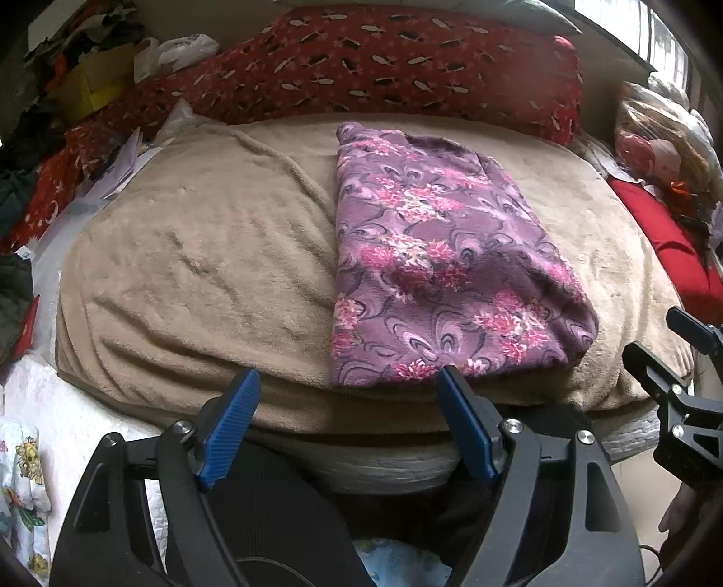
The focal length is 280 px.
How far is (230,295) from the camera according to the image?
0.252 m

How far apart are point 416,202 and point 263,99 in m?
0.510

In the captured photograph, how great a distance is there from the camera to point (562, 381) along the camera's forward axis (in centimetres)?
19.0

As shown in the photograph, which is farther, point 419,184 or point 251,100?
point 251,100

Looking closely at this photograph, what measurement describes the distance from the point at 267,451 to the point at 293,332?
0.374 feet

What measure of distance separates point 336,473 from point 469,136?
58.2 centimetres

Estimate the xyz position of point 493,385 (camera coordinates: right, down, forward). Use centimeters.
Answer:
(11.4, 7.1, 19.4)

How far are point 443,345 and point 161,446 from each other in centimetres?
18.2

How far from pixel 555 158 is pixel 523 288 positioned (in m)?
0.456

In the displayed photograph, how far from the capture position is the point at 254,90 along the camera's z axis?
0.477 metres

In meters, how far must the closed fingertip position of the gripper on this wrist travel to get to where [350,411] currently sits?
0.087

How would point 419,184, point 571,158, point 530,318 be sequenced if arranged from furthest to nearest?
point 571,158, point 419,184, point 530,318

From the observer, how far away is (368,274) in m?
0.215

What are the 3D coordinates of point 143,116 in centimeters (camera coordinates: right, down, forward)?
(-57.3, -50.0, 48.2)

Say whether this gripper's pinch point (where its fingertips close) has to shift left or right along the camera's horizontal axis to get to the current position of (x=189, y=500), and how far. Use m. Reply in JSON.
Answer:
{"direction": "left", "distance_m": 0.038}

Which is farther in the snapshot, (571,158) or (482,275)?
(571,158)

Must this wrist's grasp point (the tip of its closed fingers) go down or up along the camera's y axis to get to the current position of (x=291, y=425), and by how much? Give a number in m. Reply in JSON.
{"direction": "down", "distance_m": 0.066}

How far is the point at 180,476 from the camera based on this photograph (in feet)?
0.166

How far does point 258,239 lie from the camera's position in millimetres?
292

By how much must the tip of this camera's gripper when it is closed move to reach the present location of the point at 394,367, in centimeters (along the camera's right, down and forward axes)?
(3.0, 1.4, 5.5)

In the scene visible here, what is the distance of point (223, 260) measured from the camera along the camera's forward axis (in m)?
0.279

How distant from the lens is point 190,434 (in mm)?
67

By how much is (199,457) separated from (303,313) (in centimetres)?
17.8

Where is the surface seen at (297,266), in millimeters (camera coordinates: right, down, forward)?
(-52, -29, 265)

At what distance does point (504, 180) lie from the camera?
27.9 cm

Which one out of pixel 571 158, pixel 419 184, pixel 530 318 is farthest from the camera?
pixel 571 158

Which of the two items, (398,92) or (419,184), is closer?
(419,184)
